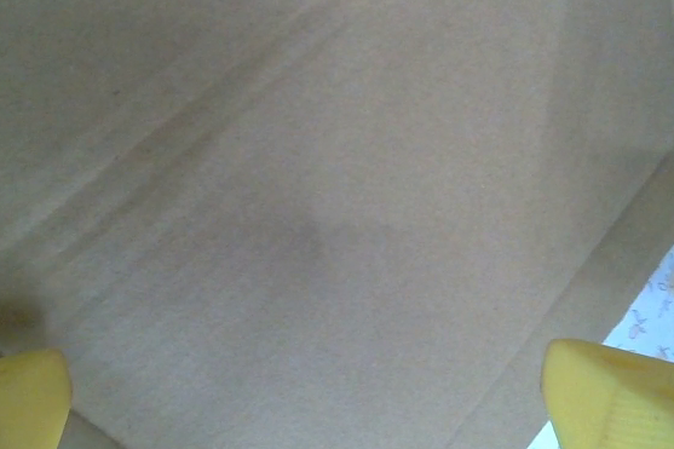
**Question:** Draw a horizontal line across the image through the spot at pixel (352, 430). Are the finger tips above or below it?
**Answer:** Above

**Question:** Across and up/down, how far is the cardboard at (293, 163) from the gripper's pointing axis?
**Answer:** 2 millimeters left, 22 millimeters up

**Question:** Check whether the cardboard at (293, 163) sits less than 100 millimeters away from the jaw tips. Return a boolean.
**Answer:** True

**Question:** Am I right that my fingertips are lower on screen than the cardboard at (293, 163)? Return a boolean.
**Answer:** True

